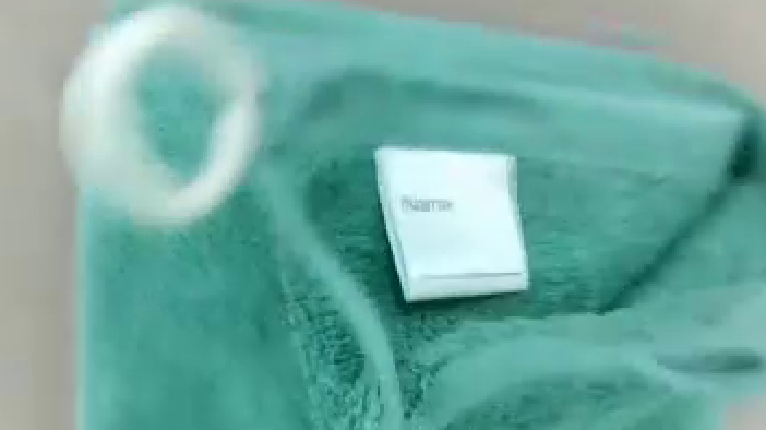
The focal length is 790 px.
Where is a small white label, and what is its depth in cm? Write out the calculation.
Position in the image: (452, 219)
Edge pixels: (444, 151), (460, 294)
Apparent size = √((460 − 444)² + (294 − 151)²) = 144 px
True size ≈ 3.6 cm
Depth = focal length × true size ÷ apparent size = 790 × 3.6 ÷ 144 = 19.8 cm
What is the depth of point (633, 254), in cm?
21.2
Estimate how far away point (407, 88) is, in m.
0.20
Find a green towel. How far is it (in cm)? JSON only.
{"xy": [258, 356], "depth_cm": 19.8}
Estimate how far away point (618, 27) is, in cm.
21.5
